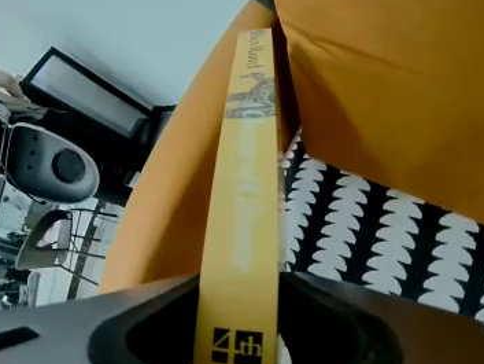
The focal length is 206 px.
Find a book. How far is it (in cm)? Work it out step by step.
Location: (240, 195)
Opposite edges: (209, 211), (283, 216)
Apparent size = sqrt((283 - 209)^2 + (216 - 211)^2) = 74 px
Actual size ≈ 3.5 cm
Depth = focal length * actual size / apparent size = 206 * 3.5 / 74 = 9.7 cm
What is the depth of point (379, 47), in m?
0.141
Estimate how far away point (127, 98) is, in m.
1.466
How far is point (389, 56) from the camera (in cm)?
13.8
